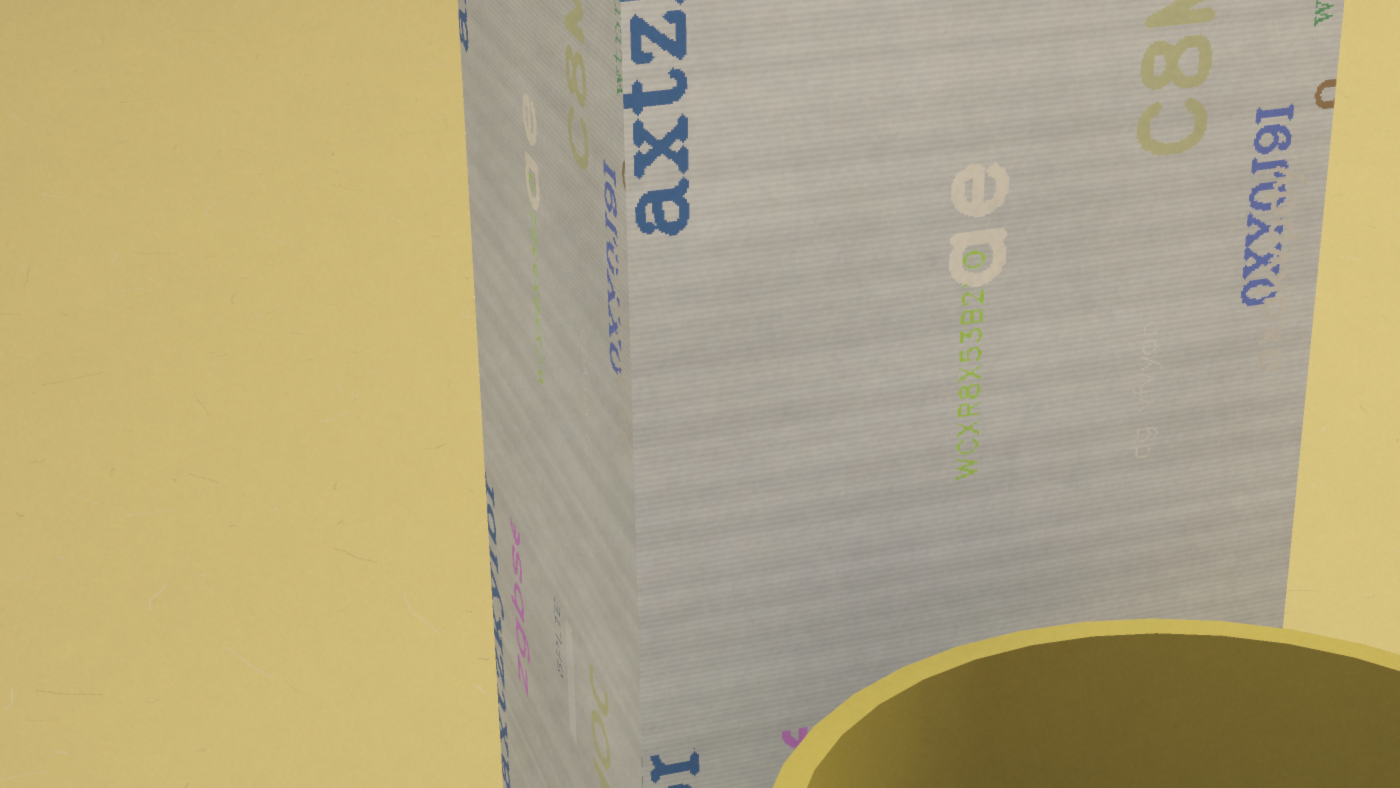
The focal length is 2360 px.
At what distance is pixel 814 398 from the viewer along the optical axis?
0.241 meters

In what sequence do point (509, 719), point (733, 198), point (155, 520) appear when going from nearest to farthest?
point (733, 198)
point (509, 719)
point (155, 520)

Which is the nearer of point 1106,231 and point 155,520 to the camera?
point 1106,231

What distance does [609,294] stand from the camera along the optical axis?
0.237 m

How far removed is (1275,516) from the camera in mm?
265

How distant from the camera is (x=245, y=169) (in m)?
0.706

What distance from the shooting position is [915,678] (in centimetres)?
23.0

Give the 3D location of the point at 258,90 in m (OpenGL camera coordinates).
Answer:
(-0.146, 0.100, -0.781)

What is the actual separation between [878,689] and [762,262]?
43 mm

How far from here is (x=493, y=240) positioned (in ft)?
0.950

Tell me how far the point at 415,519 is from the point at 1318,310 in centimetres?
24.1

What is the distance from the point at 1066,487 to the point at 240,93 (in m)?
0.567

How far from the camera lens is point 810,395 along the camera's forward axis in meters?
0.241

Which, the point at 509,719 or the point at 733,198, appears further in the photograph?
the point at 509,719

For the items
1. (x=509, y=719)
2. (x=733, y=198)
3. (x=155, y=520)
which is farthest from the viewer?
(x=155, y=520)

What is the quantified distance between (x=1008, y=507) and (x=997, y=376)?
16 millimetres

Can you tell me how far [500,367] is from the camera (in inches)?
11.67

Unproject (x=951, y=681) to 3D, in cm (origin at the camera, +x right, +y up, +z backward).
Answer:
(2.5, -2.8, -23.2)

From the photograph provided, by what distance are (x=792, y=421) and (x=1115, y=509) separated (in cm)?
4.1

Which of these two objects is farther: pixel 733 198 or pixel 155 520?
pixel 155 520

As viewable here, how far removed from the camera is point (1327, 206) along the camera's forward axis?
2.171ft

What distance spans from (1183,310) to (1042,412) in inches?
0.73

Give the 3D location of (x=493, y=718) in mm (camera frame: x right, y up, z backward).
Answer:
(-37, -58, -421)
